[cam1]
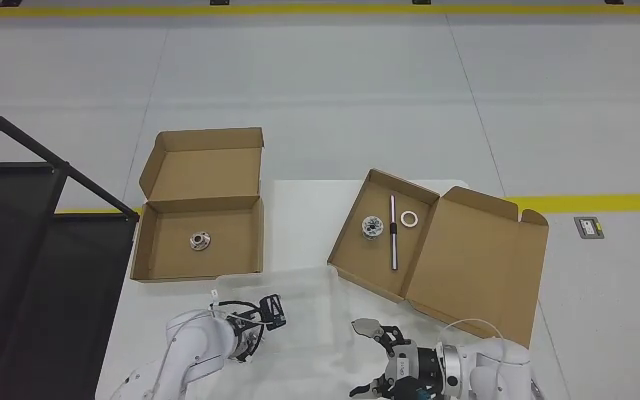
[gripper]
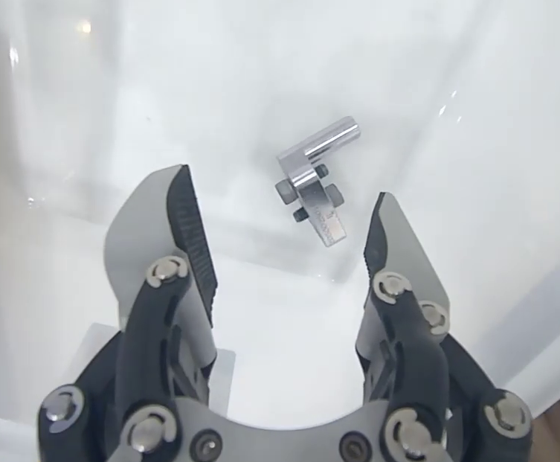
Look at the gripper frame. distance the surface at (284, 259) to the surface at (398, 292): 3.8 inches
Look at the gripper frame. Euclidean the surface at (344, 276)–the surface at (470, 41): 4.7 inches
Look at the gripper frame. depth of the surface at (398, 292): 3.6 inches
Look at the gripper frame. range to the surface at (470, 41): 4.7 inches
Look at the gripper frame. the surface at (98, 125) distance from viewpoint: 5.5 inches
